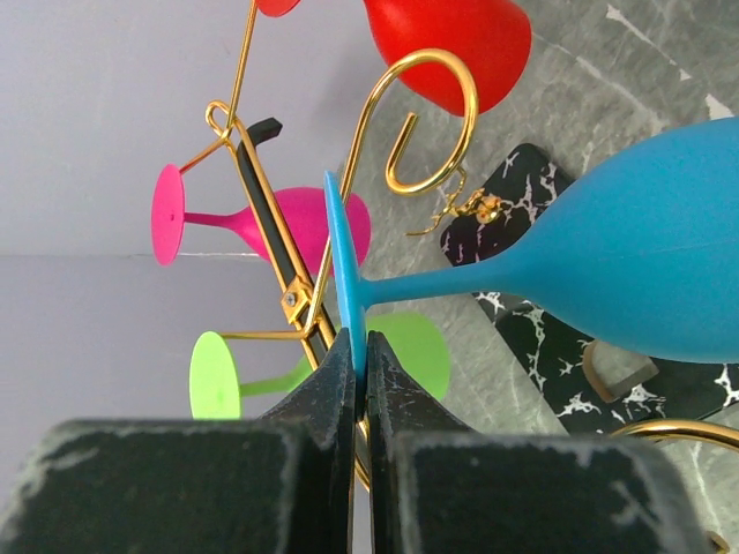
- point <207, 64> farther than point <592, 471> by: 41.4 cm.
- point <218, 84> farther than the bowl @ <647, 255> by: 35.0 cm.
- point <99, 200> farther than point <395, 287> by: 38.5 cm.
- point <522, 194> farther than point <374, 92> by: 23.4 cm.
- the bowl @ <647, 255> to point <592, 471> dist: 10.8 cm.
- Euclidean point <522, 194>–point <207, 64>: 33.2 cm.
